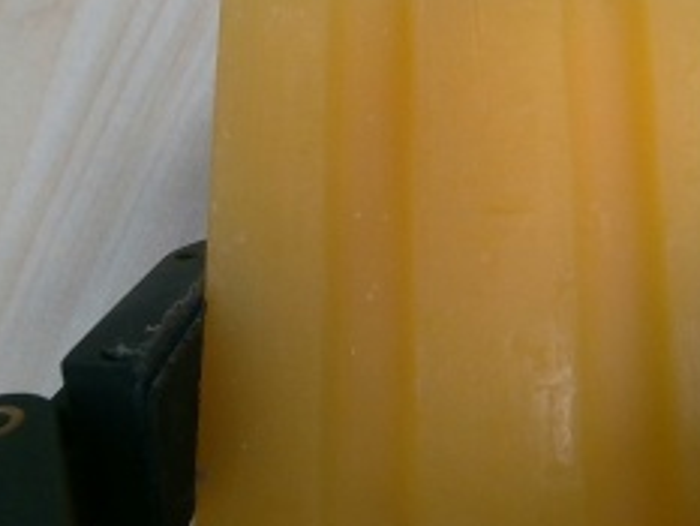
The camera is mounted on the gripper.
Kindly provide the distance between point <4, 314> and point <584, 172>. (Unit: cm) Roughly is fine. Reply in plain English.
Looks like 11 centimetres.
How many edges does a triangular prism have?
A triangular prism has nine edges.
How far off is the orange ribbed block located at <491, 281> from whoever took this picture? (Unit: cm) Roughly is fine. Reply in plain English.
I'd say 7 centimetres.
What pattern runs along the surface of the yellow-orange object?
Straight parallel ridges and grooves
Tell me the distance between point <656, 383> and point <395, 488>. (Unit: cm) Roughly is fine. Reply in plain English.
Roughly 3 centimetres in a straight line.
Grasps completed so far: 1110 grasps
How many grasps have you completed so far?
1110 grasps
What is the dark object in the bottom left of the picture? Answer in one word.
Gripper
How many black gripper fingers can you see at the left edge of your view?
There is one black gripper finger in view.
